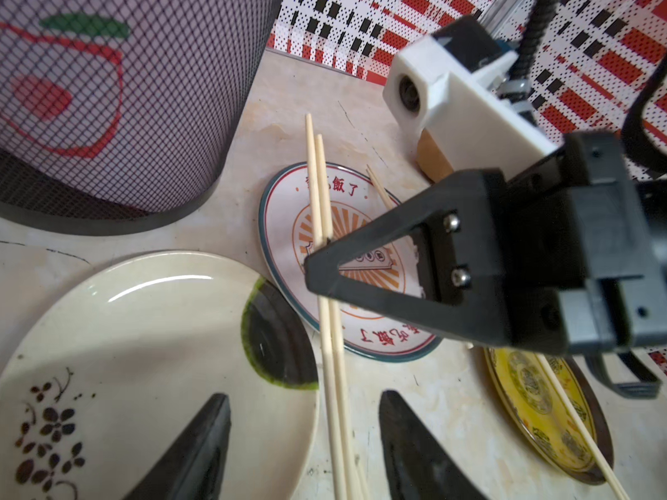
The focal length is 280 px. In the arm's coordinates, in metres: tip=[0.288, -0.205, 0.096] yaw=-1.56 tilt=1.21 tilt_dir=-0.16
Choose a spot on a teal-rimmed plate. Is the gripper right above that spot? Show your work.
Teal-rimmed plate: pixel (280, 225)
Spot straight below the gripper: (240, 442)
Error right in the picture ≈ 0.011 m
Error up in the picture ≈ 0.150 m
Picture right, in the arm's axes = (cos(yaw), sin(yaw)) = (cos(-1.56), sin(-1.56)) = (0.011, -1.000)
Picture up, in the arm's axes = (-sin(yaw), cos(yaw)) = (1.000, 0.011)
Move = error right × picture right + error up × picture up = 0.011 × (0.011, -1.000) + 0.150 × (1.000, 0.011) = (0.150, -0.009) m
Target = tip + move = (0.288, -0.205) + (0.150, -0.009) = (0.438, -0.214) m
Length of the move = √(0.150² + (-0.009)²) = 0.150 m
Lined up (within 0.02 m)? 0.150 ≥ 0.02, so no
